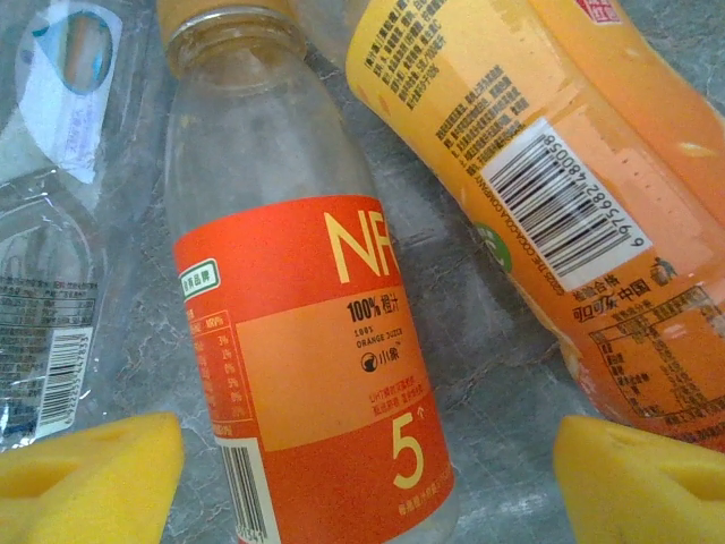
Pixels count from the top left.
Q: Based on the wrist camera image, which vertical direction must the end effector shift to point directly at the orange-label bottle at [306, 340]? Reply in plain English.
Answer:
As shown by the wrist cam, the gripper reaches the orange-label bottle at [306, 340] in aim by moving up.
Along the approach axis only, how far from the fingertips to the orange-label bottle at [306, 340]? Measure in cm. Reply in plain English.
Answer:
The forward distance from the fingertips along the gripper's pointing direction to the orange-label bottle at [306, 340] is 0.9 centimeters.
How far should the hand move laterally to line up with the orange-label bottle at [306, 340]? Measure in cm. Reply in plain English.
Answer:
Seen from the wrist camera, the orange-label bottle at [306, 340] is offset from the fingertips by 1.3 centimeters left.
